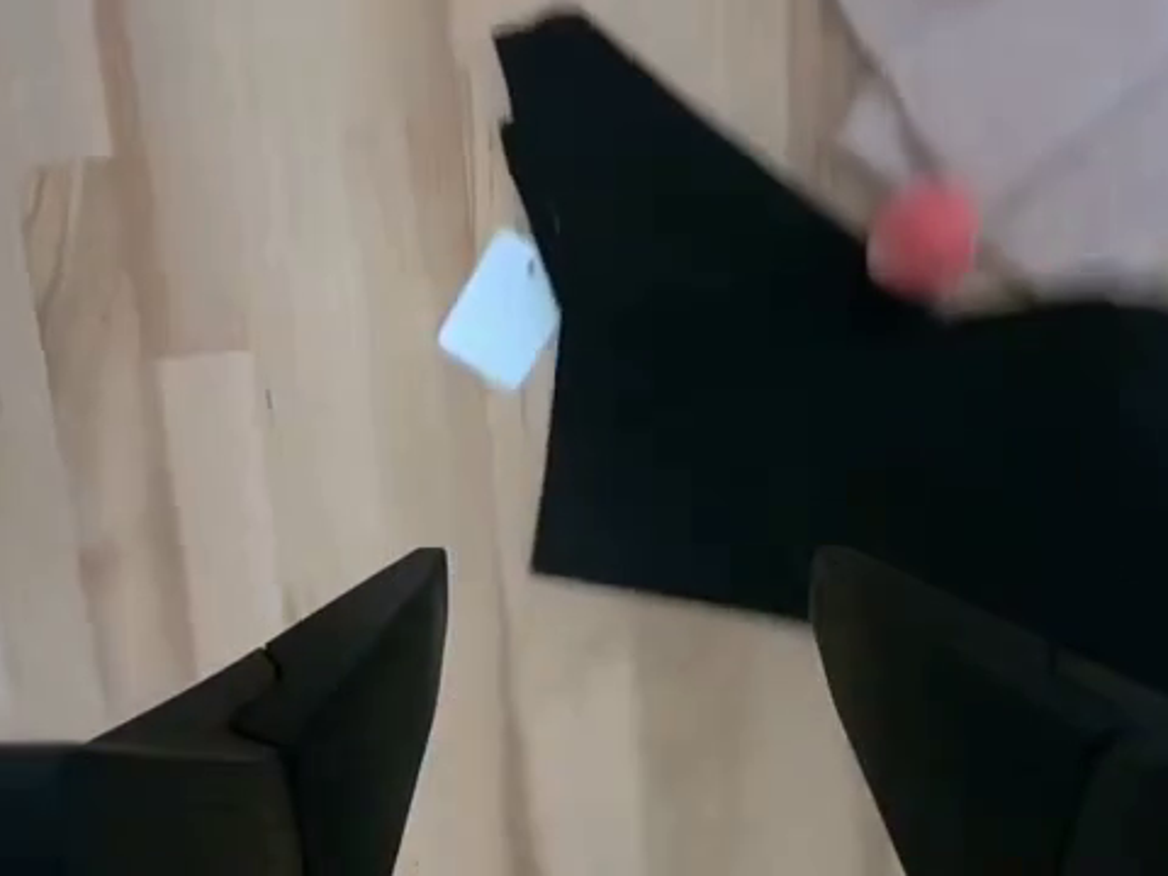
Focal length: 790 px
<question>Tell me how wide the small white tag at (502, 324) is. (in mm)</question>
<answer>35 mm</answer>
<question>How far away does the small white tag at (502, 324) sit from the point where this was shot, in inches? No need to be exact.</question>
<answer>11 in</answer>
